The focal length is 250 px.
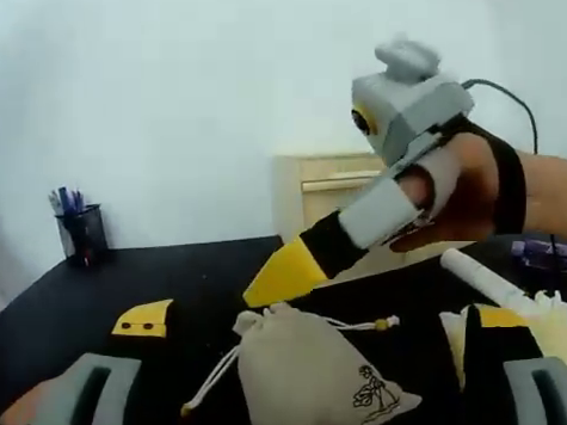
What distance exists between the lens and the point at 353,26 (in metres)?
0.404

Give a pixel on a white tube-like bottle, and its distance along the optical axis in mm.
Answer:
(482,277), 202 mm

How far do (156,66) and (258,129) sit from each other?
23.8 centimetres

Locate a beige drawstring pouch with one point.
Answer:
[313, 385]

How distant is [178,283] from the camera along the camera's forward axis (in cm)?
30.6

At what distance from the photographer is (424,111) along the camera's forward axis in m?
0.119

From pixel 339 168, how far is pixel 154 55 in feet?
1.341

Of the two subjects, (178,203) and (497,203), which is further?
(178,203)

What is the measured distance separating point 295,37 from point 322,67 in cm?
8.2

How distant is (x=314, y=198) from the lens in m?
0.251

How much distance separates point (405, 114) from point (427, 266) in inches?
9.22

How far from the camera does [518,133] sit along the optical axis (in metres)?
0.487

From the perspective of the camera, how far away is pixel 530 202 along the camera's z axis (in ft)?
0.329

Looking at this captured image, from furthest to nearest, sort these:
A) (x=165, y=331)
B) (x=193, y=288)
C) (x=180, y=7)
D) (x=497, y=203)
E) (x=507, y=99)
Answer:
(x=507, y=99)
(x=180, y=7)
(x=193, y=288)
(x=497, y=203)
(x=165, y=331)

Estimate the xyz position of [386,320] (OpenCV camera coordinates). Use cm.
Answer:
(8.7, 9.8, 19.6)

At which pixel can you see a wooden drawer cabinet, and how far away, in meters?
[331, 188], 0.251 meters

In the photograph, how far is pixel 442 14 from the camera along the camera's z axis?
1.358 ft

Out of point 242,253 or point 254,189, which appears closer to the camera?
point 242,253

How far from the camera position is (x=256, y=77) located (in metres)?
0.407

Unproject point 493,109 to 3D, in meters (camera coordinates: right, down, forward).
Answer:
(0.612, -0.298, 0.503)

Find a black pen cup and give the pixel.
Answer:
[82,233]

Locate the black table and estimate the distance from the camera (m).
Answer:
(170, 277), 0.321 m
